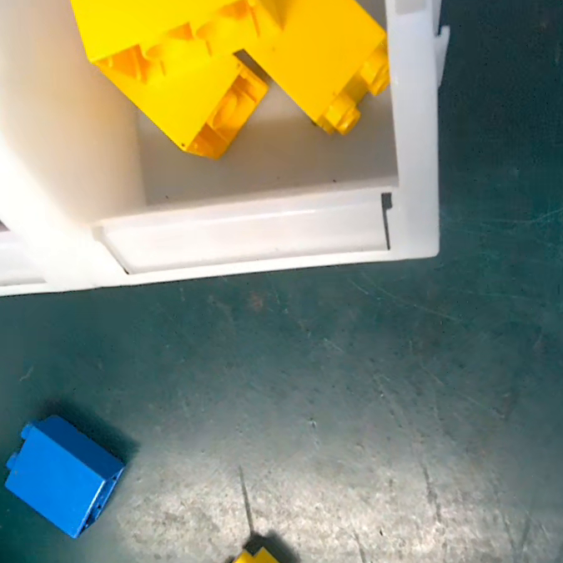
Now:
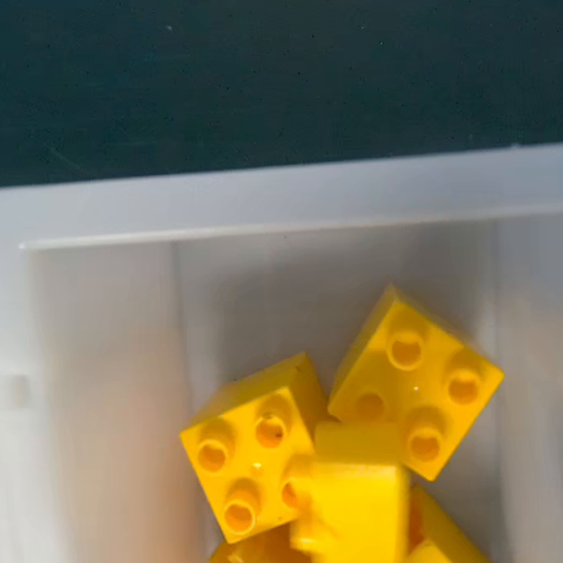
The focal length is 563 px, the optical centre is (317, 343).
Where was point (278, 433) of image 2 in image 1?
out of view
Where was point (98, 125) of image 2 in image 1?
out of view
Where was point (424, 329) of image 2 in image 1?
out of view
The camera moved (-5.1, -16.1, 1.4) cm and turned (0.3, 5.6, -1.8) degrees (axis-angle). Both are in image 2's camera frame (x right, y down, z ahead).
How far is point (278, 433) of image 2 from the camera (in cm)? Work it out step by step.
Match in image 1: out of view, so can't triangulate
Estimated depth ≈ 14.2 cm
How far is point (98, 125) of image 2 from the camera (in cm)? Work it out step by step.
Match in image 1: out of view, so can't triangulate
Estimated depth ≈ 17.5 cm
